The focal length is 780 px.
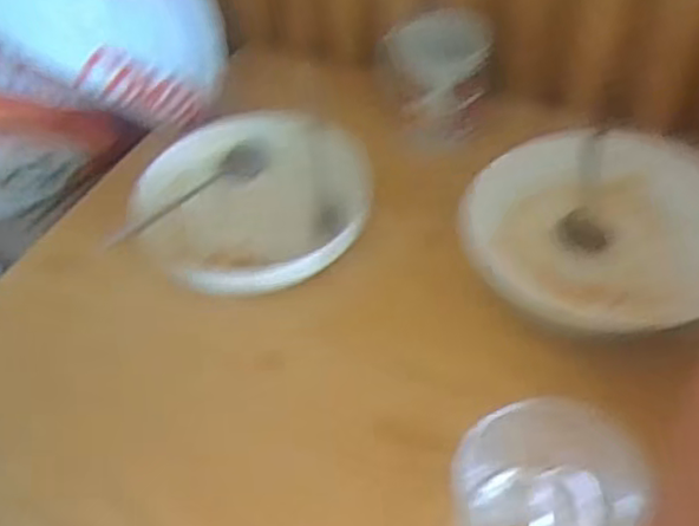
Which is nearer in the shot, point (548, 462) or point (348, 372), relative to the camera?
point (548, 462)

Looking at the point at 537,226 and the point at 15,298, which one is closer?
the point at 537,226

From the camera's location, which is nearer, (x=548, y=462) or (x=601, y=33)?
(x=548, y=462)

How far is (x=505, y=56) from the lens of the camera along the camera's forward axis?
0.741 m

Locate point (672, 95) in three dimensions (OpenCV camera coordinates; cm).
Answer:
(28.1, -14.6, 69.2)

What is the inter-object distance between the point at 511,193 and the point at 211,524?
1.054 feet

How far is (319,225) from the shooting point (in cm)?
64.4

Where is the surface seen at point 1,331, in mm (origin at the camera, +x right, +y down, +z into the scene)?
(-285, 56, 623)

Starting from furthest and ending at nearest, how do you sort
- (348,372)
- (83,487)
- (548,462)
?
(348,372) > (83,487) > (548,462)

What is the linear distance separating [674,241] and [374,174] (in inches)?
9.91

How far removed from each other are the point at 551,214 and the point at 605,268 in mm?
59

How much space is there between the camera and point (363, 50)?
830 mm

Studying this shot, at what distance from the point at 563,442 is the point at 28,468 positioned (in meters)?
0.360

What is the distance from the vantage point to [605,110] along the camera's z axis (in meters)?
0.722

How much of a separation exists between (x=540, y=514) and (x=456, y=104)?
38.4 centimetres

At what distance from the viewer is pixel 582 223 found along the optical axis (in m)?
0.577

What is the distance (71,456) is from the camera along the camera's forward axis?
54.6cm

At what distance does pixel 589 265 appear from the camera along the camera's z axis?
0.551 m

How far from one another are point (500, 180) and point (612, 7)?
203 millimetres

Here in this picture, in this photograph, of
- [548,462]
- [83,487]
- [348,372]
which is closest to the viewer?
[548,462]

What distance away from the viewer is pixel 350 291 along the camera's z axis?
631mm

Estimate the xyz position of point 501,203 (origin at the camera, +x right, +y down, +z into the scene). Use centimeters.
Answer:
(11.3, -4.4, 58.6)

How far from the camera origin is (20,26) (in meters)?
0.609
